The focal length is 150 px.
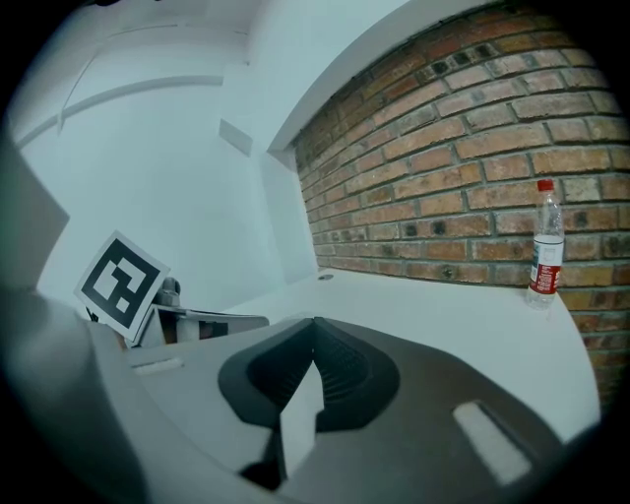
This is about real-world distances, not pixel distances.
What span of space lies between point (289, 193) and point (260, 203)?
0.534 feet

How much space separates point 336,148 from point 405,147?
10.71 inches

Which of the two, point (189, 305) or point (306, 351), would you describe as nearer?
point (306, 351)

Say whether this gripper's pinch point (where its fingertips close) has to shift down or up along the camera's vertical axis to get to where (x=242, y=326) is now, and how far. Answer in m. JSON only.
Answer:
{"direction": "down", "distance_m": 0.026}

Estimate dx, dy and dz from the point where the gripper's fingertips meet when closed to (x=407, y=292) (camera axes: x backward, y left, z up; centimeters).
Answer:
(-23.8, -24.4, -5.8)

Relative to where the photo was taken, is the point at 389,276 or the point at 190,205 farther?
the point at 190,205

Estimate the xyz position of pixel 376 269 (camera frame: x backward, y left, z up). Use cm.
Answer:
(-50.4, -21.5, -6.8)

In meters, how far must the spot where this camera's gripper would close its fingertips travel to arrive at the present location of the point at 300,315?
0.288

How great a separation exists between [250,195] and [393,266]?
770 mm

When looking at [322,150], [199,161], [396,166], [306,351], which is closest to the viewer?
[306,351]

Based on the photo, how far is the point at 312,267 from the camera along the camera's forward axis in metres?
0.800

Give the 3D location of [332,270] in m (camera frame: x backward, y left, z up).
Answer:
(-0.686, -0.076, -0.094)

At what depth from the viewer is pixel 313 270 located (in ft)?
2.636

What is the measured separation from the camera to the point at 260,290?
78.8 centimetres

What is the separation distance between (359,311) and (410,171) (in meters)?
0.386

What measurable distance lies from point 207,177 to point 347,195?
0.726 m

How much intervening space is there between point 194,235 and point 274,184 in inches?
18.92

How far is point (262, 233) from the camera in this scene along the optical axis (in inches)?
31.09

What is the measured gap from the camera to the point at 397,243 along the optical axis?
42.1cm

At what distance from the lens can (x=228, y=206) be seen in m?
0.703

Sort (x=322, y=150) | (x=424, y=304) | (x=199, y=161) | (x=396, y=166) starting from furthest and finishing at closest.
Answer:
(x=199, y=161) → (x=322, y=150) → (x=396, y=166) → (x=424, y=304)

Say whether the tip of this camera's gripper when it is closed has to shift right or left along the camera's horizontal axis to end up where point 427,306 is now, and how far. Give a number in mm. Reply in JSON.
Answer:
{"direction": "right", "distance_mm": 249}

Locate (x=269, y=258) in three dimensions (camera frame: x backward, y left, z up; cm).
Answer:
(-80.5, 25.9, -4.7)

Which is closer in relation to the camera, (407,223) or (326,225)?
(407,223)

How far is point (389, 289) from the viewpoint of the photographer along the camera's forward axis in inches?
15.21

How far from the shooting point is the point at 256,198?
0.754 meters

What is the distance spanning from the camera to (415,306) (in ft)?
0.924
